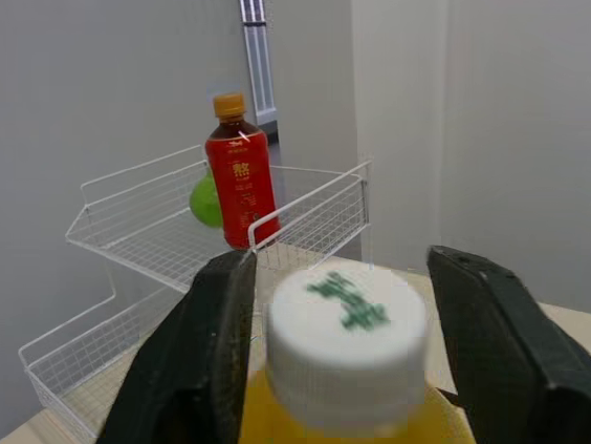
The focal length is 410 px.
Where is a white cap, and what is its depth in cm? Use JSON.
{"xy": [347, 326], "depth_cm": 7.4}
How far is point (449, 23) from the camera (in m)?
0.884
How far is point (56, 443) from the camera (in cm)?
41.7
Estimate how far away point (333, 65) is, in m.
0.707
